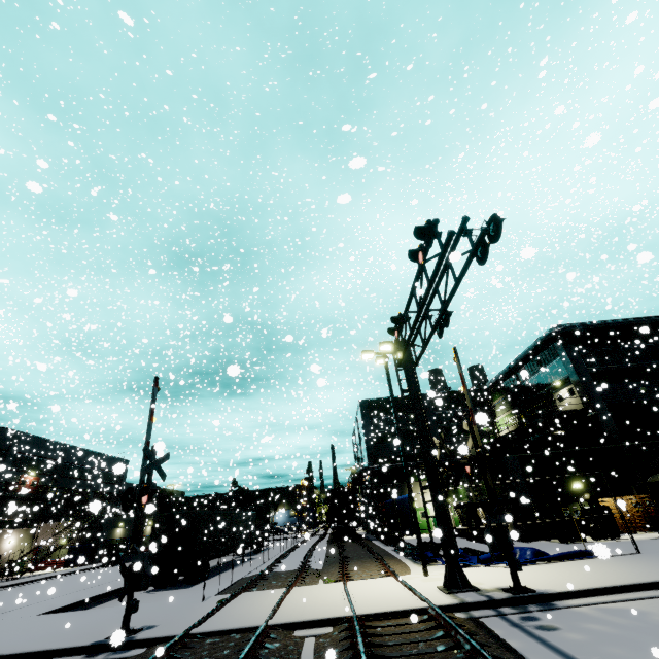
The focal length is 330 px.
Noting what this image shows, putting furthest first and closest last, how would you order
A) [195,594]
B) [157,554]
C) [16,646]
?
[157,554]
[195,594]
[16,646]

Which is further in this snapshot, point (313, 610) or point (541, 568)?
point (541, 568)

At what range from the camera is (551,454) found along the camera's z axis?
2358 centimetres

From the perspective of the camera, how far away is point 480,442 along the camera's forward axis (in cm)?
1098

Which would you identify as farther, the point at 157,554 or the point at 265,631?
the point at 157,554

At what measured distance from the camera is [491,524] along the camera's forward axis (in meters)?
10.5

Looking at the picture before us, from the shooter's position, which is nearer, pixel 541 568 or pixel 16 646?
pixel 16 646

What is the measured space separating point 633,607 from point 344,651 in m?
7.38

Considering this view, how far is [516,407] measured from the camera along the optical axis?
35.5 metres

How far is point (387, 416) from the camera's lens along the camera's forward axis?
135 ft

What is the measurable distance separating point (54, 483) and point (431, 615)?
55707mm

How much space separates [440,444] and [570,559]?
716cm

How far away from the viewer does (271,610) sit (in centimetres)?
1036

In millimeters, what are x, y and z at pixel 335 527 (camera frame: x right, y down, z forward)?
(589, 20622, 34281)

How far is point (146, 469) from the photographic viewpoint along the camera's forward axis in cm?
1085

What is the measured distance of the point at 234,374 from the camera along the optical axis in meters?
3.55

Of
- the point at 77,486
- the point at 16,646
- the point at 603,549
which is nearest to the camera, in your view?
the point at 603,549

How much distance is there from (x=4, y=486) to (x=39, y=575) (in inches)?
438

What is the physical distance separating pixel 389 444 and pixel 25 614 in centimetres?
3256

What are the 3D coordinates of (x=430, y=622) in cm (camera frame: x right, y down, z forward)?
(255, 736, 828)

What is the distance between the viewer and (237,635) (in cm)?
867

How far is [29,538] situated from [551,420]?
197 feet

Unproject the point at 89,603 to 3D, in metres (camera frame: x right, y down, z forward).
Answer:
(-12.79, 14.60, 17.53)
